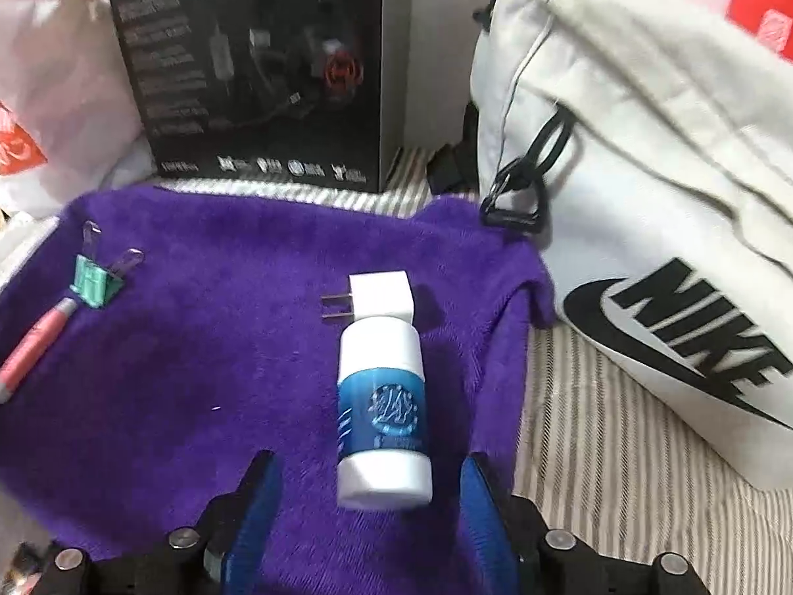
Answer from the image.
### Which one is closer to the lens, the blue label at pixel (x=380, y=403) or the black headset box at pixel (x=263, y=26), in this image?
The blue label, it seems.

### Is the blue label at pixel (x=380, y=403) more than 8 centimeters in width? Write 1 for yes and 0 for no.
0

